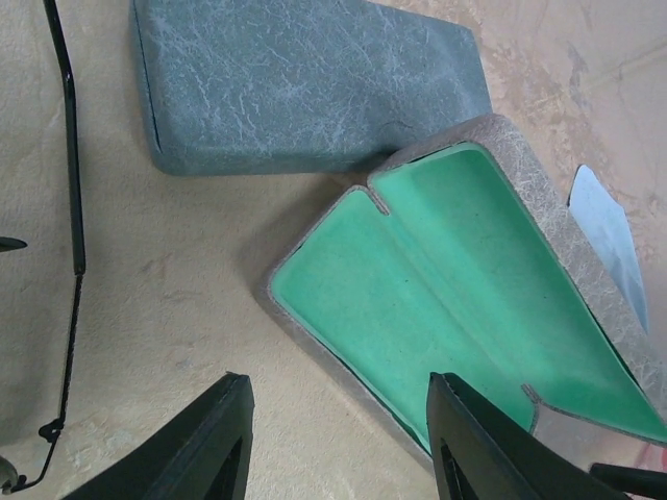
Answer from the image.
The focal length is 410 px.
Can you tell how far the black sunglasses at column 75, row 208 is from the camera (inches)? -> 5.0 inches.
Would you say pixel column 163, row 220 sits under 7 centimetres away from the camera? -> No.
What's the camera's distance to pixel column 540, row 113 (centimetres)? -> 29.7 centimetres.
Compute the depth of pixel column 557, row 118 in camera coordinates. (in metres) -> 0.310 metres.
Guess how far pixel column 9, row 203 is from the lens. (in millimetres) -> 122 millimetres.
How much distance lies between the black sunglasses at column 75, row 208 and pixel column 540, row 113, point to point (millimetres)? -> 302 millimetres.
